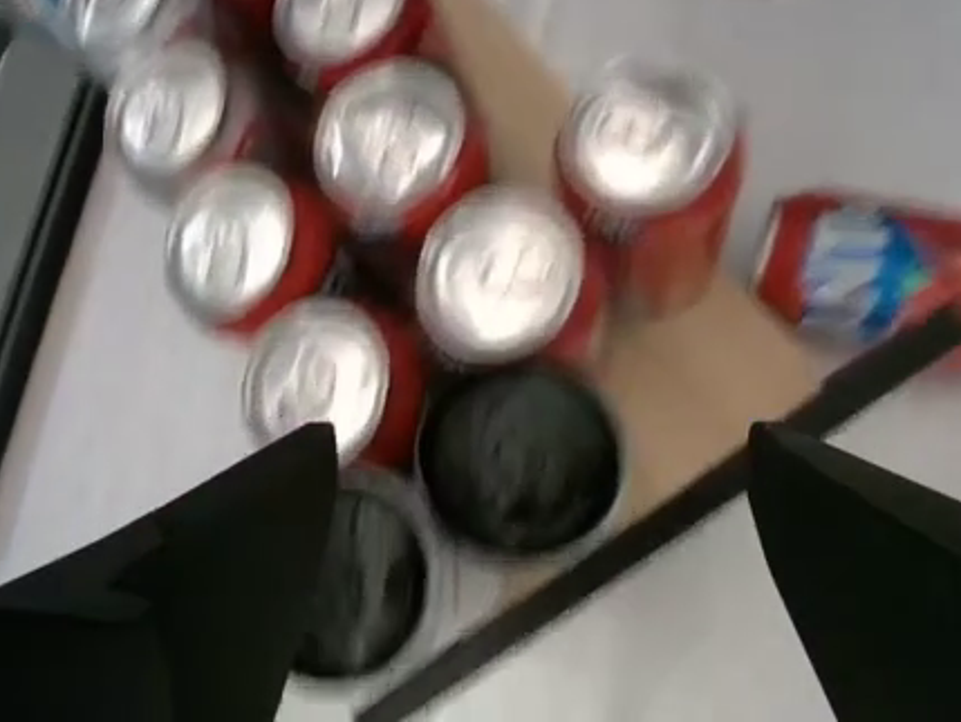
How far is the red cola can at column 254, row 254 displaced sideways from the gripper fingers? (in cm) Probably 9 centimetres left.
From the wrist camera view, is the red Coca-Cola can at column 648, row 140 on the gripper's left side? no
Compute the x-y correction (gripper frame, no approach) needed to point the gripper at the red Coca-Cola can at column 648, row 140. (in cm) It's 5 centimetres right and 3 centimetres up in the gripper's frame.
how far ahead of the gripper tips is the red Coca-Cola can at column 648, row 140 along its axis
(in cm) Still 14 centimetres.
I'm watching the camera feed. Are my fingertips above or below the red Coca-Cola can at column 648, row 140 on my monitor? The fingertips appear below the red Coca-Cola can at column 648, row 140 in the image.
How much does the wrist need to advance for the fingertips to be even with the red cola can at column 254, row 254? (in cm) Close to 15 centimetres.
